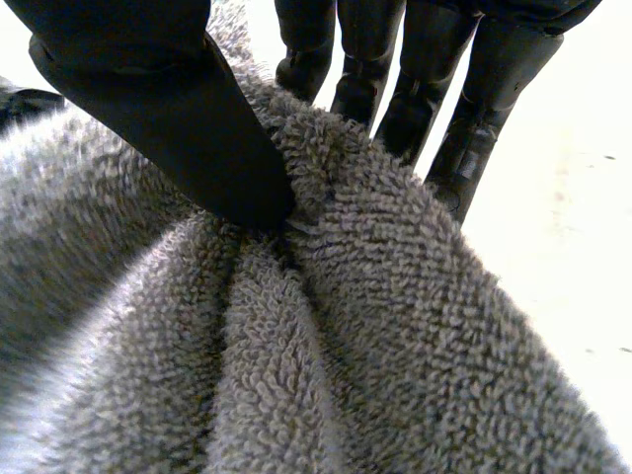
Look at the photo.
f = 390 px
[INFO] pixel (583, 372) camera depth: 21 in.
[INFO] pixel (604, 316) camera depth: 21 in.
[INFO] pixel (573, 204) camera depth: 22 in.
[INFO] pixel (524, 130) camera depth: 24 in.
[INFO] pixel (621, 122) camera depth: 21 in.
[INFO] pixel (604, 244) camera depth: 21 in.
